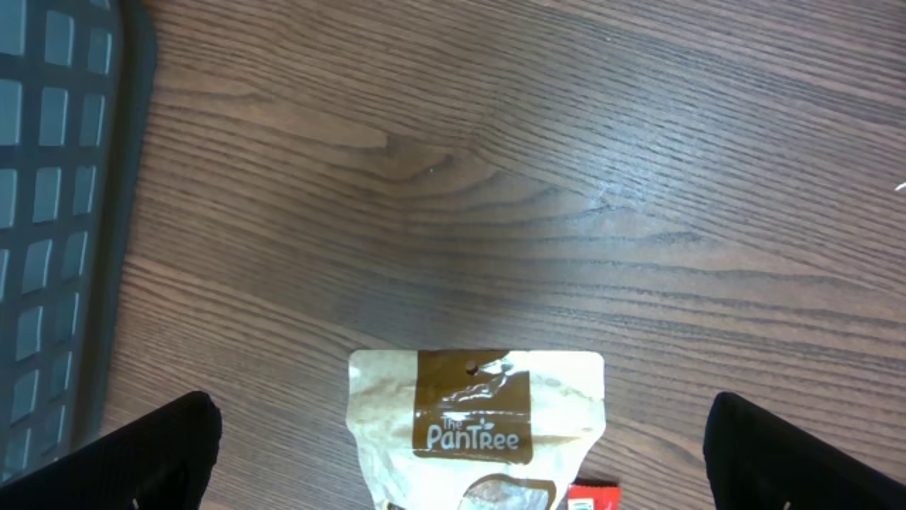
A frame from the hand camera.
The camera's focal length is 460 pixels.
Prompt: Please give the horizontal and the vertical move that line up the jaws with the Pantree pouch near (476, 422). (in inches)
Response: 0.5 inches to the right, then 5.3 inches down

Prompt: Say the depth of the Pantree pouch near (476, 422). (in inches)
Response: About 10.7 inches

